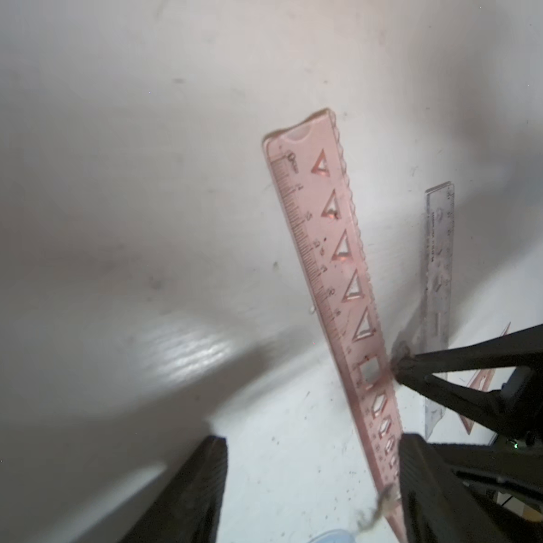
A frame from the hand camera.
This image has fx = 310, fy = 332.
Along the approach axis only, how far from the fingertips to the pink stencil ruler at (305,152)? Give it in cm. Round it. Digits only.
4
